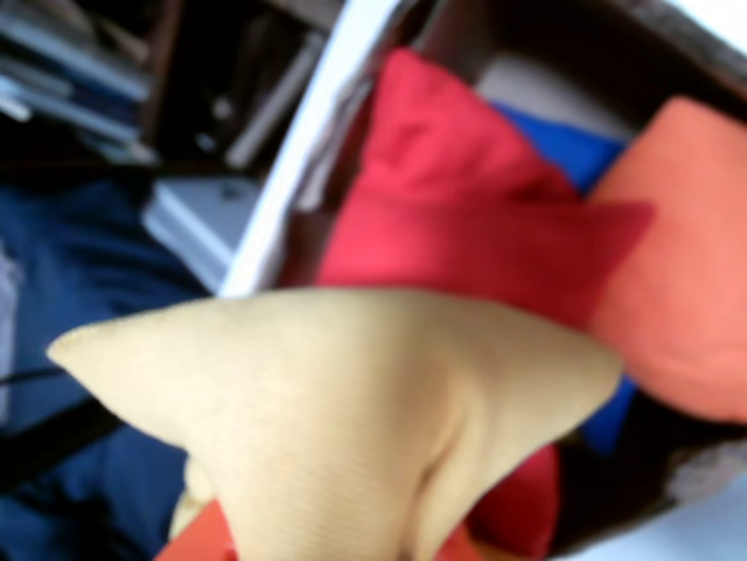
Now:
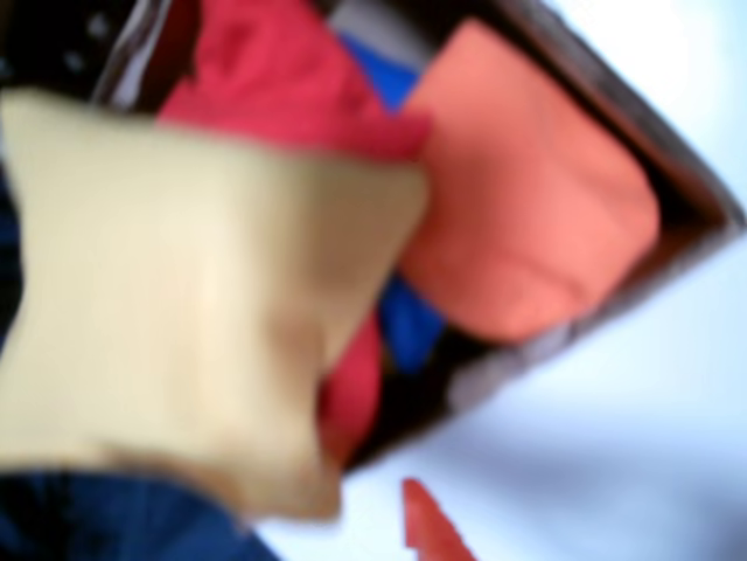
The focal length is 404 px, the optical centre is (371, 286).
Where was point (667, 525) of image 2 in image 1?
out of view
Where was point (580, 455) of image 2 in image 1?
out of view
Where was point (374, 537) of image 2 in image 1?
out of view
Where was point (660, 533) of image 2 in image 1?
out of view
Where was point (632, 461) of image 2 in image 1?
out of view
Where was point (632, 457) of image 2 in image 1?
out of view
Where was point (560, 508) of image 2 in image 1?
out of view
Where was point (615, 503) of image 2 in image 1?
out of view
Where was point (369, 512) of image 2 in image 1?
out of view
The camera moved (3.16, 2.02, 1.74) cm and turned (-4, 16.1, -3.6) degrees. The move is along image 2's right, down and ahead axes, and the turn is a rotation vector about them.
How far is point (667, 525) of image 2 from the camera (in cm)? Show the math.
Match in image 1: out of view, so can't triangulate
Estimated depth ≈ 23.7 cm
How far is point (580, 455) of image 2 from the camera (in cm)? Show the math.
Match in image 1: out of view, so can't triangulate
Estimated depth ≈ 23.8 cm
